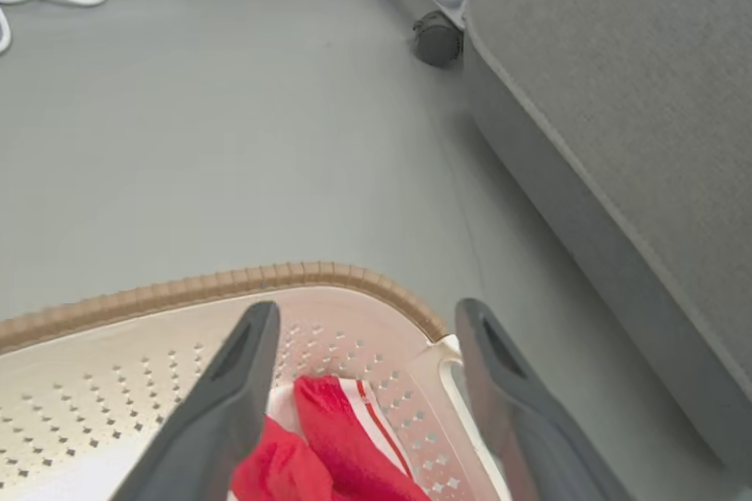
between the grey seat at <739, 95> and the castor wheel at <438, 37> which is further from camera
the castor wheel
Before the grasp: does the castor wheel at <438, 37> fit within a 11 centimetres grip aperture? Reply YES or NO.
YES
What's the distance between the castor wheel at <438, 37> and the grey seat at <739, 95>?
38.1 centimetres
